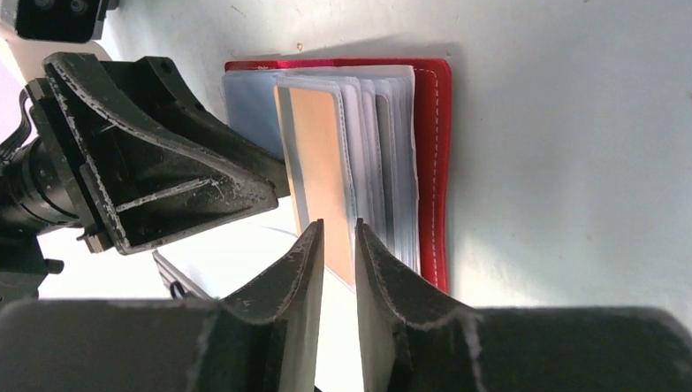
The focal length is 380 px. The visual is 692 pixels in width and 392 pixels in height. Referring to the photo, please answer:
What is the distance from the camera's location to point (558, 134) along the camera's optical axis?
0.103 metres

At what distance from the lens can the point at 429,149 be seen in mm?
135

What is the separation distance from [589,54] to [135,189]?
0.196m

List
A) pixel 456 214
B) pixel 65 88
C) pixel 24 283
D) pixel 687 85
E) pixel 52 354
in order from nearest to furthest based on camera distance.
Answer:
pixel 52 354, pixel 687 85, pixel 456 214, pixel 65 88, pixel 24 283

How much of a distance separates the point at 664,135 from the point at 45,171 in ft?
0.866

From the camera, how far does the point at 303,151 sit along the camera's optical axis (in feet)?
0.549

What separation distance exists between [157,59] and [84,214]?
9.8 centimetres

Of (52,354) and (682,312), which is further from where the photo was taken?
(682,312)

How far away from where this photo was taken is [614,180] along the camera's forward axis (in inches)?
3.79

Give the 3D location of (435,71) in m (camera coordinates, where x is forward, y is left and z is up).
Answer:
(0.123, -0.029, 0.040)

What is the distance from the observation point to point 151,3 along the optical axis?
0.985ft

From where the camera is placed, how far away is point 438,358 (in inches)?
1.59

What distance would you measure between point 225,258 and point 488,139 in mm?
314

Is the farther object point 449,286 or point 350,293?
point 350,293

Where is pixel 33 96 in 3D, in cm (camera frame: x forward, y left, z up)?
(17.9, 15.1, 4.8)

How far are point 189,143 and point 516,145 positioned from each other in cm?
14.2

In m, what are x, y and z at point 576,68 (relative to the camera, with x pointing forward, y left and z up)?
(0.094, -0.058, 0.032)

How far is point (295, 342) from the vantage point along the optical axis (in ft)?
0.201

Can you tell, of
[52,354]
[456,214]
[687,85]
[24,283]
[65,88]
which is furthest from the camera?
[24,283]

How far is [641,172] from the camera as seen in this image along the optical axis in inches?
3.60

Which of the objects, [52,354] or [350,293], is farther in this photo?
[350,293]

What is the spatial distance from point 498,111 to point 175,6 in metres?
0.252

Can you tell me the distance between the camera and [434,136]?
0.132 meters
